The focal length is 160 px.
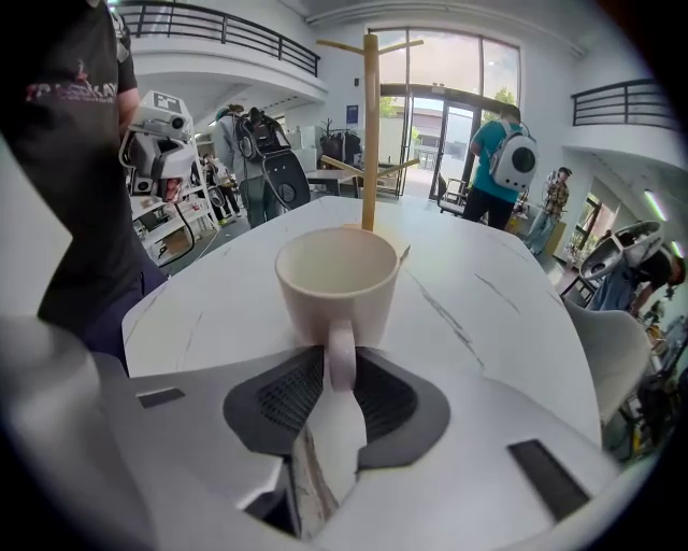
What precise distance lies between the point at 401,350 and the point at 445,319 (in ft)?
0.23

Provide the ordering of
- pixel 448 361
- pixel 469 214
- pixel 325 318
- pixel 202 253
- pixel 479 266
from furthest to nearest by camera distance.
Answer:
1. pixel 202 253
2. pixel 469 214
3. pixel 479 266
4. pixel 448 361
5. pixel 325 318

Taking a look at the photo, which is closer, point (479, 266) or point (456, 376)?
point (456, 376)

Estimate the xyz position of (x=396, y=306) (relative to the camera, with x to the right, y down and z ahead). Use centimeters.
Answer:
(6.6, 4.4, 18.6)

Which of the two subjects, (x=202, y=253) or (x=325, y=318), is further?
(x=202, y=253)

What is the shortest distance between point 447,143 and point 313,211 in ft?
14.03

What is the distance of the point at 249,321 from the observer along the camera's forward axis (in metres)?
0.17

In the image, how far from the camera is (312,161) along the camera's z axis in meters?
1.51

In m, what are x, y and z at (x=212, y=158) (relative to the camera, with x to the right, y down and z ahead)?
(-2.422, -2.092, 2.220)

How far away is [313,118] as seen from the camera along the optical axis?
318.6 centimetres

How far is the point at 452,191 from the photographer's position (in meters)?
3.18

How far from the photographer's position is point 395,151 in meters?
3.26

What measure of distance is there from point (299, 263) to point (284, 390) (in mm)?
90

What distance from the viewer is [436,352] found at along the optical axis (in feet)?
0.45

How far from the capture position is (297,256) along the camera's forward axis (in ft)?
0.42

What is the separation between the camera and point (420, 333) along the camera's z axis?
15.6 centimetres

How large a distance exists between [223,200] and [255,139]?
2.38m

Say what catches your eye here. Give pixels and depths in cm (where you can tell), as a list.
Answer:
- cup [335, 281]
- mug tree [370, 129]: 18.3 cm
